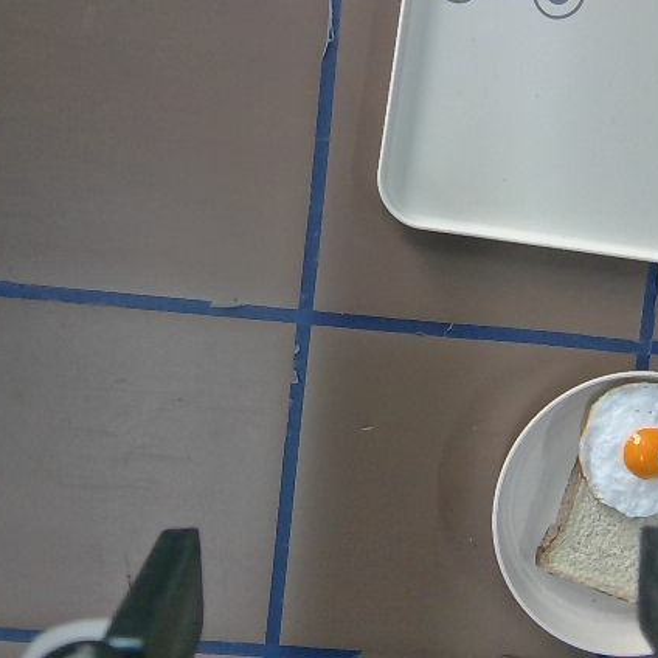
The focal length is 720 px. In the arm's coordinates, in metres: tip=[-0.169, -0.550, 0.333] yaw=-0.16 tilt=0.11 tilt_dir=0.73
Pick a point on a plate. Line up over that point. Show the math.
Plate: pixel (596, 623)
Going straight down, the gripper lands at: (346, 360)
Error right in the image ≈ 0.174 m
Error up in the image ≈ -0.192 m
Image right, in the arm's axes = (cos(yaw), sin(yaw)) = (cos(-0.16), sin(-0.16)) = (0.987, -0.159)
Image up, in the arm's axes = (-sin(yaw), cos(yaw)) = (0.159, 0.987)
Move = error right * image right + error up * image up = 0.174 * (0.987, -0.159) + (-0.192) * (0.159, 0.987) = (0.141, -0.217) m
Target = tip + move = (-0.169, -0.550) + (0.141, -0.217) = (-0.028, -0.767) m
Length of the move = sqrt(0.141^2 + (-0.217)^2) = 0.259 m
Lined up before moving (within 0.02 m)? 0.259 >= 0.02, so no
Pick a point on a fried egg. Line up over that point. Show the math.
Fried egg: pixel (644, 444)
Going straight down, the gripper lands at: (346, 360)
Error right in the image ≈ 0.196 m
Error up in the image ≈ -0.058 m
Image right, in the arm's axes = (cos(yaw), sin(yaw)) = (cos(-0.16), sin(-0.16)) = (0.987, -0.159)
Image up, in the arm's axes = (-sin(yaw), cos(yaw)) = (0.159, 0.987)
Move = error right * image right + error up * image up = 0.196 * (0.987, -0.159) + (-0.058) * (0.159, 0.987) = (0.184, -0.088) m
Target = tip + move = (-0.169, -0.550) + (0.184, -0.088) = (0.015, -0.638) m
Length of the move = sqrt(0.184^2 + (-0.088)^2) = 0.204 m
Lined up before moving (within 0.02 m)? 0.204 >= 0.02, so no
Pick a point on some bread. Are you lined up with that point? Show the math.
Bread: pixel (590, 548)
Going straight down, the gripper lands at: (346, 360)
Error right in the image ≈ 0.165 m
Error up in the image ≈ -0.133 m
Image right, in the arm's axes = (cos(yaw), sin(yaw)) = (cos(-0.16), sin(-0.16)) = (0.987, -0.159)
Image up, in the arm's axes = (-sin(yaw), cos(yaw)) = (0.159, 0.987)
Move = error right * image right + error up * image up = 0.165 * (0.987, -0.159) + (-0.133) * (0.159, 0.987) = (0.142, -0.158) m
Target = tip + move = (-0.169, -0.550) + (0.142, -0.158) = (-0.027, -0.708) m
Length of the move = sqrt(0.142^2 + (-0.158)^2) = 0.212 m
Lined up (within 0.02 m)? 0.212 >= 0.02, so no
